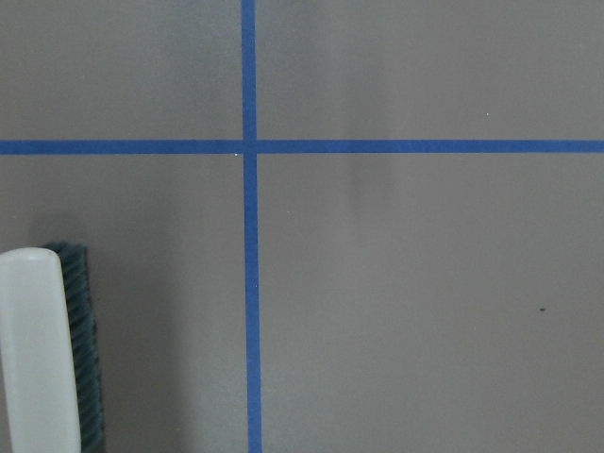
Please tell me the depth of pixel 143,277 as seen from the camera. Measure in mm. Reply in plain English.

Roughly 312 mm.

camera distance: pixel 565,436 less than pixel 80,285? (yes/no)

no

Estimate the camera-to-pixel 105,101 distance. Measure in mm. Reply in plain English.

Estimated at 308 mm.

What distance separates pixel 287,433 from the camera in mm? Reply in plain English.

324 mm or so.

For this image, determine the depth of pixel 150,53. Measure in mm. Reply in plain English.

Somewhere near 311 mm.

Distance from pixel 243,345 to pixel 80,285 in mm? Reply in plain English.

Best guess: 120 mm.

